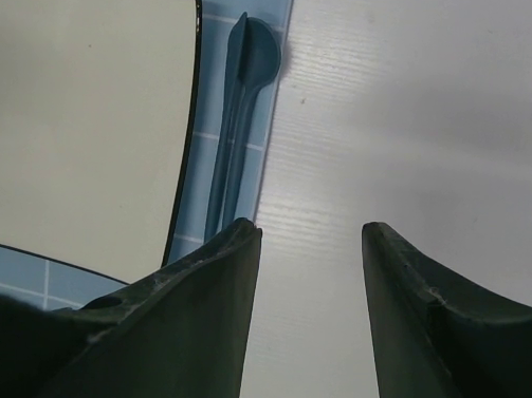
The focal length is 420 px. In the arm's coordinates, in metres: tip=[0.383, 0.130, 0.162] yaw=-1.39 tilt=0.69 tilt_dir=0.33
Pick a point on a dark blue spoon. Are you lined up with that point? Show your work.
Dark blue spoon: pixel (260, 58)
Going straight down, the gripper lands at: (338, 162)
Gap right in the picture ≈ -0.052 m
Gap up in the picture ≈ 0.071 m
Picture right, in the arm's axes = (cos(yaw), sin(yaw)) = (cos(-1.39), sin(-1.39)) = (0.180, -0.984)
Picture up, in the arm's axes = (-sin(yaw), cos(yaw)) = (0.984, 0.180)
Move = gap right * picture right + gap up * picture up = -0.052 * (0.180, -0.984) + 0.071 * (0.984, 0.180) = (0.061, 0.064) m
Goal = tip + move = (0.383, 0.130) + (0.061, 0.064) = (0.444, 0.194) m
Distance to move = sqrt(0.061^2 + 0.064^2) = 0.088 m
Lined up (within 0.02 m)? 0.088 >= 0.02, so no
